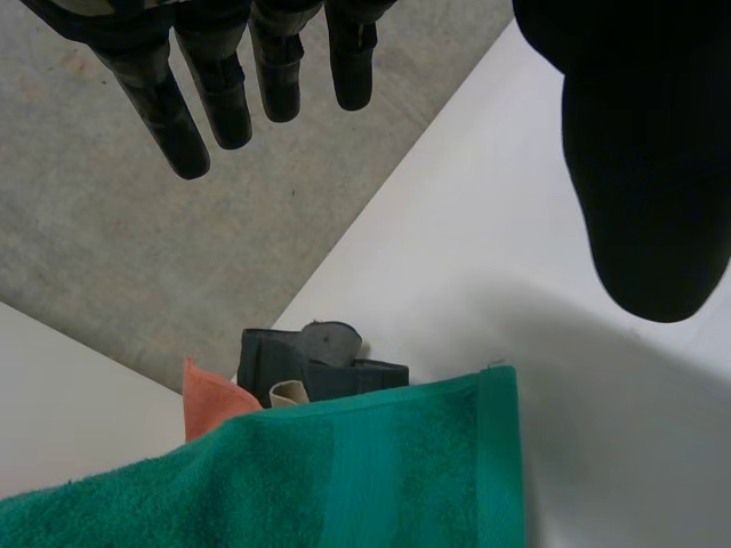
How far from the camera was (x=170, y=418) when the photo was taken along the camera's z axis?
0.64 metres

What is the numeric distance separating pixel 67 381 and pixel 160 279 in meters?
0.18

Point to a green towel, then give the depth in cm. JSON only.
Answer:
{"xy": [344, 481], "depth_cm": 22.1}

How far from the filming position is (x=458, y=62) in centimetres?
67.5

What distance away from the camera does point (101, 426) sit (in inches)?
22.03

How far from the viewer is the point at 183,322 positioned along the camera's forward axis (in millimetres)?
682

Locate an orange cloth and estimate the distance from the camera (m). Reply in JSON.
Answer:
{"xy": [211, 394], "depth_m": 0.398}

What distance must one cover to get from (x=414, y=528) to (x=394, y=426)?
1.81 inches

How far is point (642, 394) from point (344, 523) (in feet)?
0.48

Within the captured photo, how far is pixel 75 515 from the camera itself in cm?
18.8

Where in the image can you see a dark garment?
(314,360)

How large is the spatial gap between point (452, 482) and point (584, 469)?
0.06 m

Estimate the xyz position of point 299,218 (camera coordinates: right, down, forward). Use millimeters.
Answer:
(-102, -90, 682)

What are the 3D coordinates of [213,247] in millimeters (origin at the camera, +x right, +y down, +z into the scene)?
(-227, -45, 661)

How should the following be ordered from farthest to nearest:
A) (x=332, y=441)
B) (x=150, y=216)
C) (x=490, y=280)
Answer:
(x=150, y=216) > (x=490, y=280) > (x=332, y=441)

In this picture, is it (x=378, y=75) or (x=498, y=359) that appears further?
(x=378, y=75)

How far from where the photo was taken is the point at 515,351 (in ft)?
0.86

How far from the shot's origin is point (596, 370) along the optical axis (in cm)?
21.5

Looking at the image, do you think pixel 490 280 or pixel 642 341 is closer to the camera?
pixel 642 341

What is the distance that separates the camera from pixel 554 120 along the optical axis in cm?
38.4
